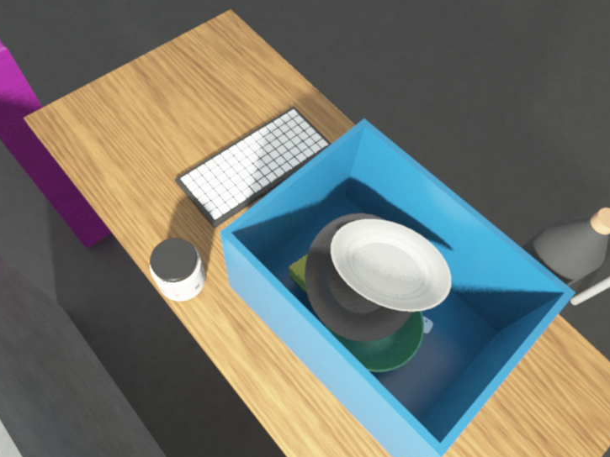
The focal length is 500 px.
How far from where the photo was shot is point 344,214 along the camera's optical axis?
3.167 feet

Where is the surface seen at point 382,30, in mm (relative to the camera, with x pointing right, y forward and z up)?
(370, 2393, 947)

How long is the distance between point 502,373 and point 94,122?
0.885 meters

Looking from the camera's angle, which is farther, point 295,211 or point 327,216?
point 327,216

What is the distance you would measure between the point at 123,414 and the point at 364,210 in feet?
2.922

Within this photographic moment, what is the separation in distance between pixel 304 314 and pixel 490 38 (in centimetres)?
224.5

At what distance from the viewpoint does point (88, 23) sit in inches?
89.42

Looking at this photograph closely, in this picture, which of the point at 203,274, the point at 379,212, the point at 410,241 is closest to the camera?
the point at 410,241

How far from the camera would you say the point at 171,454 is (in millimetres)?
1508

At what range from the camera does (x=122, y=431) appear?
1.163 m

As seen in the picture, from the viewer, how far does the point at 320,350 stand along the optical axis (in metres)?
0.692

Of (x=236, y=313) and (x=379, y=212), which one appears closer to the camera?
(x=236, y=313)

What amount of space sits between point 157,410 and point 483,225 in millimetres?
1251

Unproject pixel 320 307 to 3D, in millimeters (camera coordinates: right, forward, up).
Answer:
(23, 758, -120)

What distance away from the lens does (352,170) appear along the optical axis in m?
0.903

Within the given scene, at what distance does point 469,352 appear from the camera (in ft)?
2.830

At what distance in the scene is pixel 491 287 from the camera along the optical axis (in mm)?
811

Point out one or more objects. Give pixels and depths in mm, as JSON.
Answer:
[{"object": "plate", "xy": [390, 265], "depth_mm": 760}, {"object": "keyboard", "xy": [251, 166], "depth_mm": 981}, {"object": "jar", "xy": [177, 269], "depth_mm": 788}]
